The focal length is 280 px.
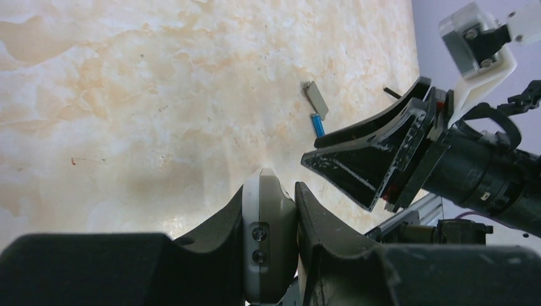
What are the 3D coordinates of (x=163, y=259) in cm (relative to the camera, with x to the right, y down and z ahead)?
(-1.4, 1.3, 3.5)

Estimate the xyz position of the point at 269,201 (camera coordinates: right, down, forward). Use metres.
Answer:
(-0.002, 0.017, 0.099)

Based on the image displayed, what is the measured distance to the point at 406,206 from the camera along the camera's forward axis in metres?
0.22

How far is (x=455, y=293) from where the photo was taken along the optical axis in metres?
0.03

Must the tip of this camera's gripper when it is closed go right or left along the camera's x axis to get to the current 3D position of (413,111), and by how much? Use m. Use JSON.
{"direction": "right", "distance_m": 0.093}

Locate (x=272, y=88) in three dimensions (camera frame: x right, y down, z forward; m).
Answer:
(-0.003, -0.077, 0.326)

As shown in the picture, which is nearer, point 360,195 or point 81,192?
point 81,192

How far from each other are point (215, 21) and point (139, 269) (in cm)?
28.7

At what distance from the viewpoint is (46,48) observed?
0.587 feet

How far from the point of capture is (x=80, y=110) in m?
0.19

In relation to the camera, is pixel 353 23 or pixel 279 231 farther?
pixel 353 23

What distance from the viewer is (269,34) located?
32.9 cm

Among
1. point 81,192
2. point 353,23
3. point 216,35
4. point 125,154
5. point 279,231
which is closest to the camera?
point 279,231

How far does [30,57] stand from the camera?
0.568ft

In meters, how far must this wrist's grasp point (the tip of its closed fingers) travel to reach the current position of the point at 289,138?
0.20

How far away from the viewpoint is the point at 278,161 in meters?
0.33

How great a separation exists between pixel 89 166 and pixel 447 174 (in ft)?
0.85

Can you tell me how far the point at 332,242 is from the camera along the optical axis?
0.238ft

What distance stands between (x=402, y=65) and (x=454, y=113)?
51.5 centimetres

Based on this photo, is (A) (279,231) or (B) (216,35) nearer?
(A) (279,231)

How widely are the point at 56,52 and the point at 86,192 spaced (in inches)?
3.80

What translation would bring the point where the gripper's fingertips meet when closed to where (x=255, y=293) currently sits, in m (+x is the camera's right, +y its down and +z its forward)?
(-0.007, 0.030, -0.052)

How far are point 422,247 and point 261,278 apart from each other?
0.245 feet

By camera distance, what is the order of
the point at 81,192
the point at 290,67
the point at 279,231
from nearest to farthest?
the point at 279,231
the point at 81,192
the point at 290,67

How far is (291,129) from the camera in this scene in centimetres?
34.5

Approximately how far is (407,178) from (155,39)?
0.772 ft

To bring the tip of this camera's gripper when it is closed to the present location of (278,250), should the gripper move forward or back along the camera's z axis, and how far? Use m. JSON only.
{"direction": "back", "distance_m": 0.051}
